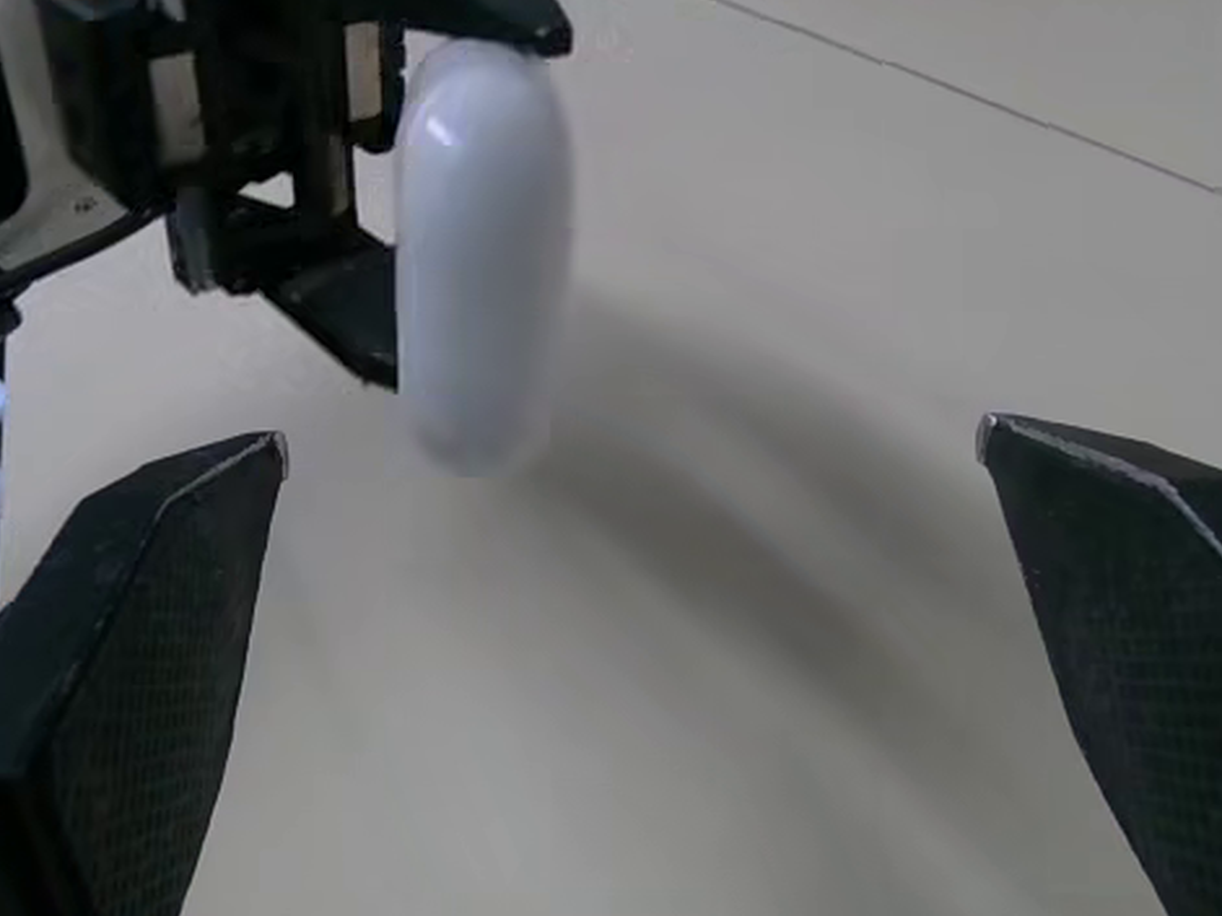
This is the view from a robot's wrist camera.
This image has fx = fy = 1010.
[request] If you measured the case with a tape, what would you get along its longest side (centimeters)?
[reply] 5.4
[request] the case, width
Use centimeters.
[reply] 2.1
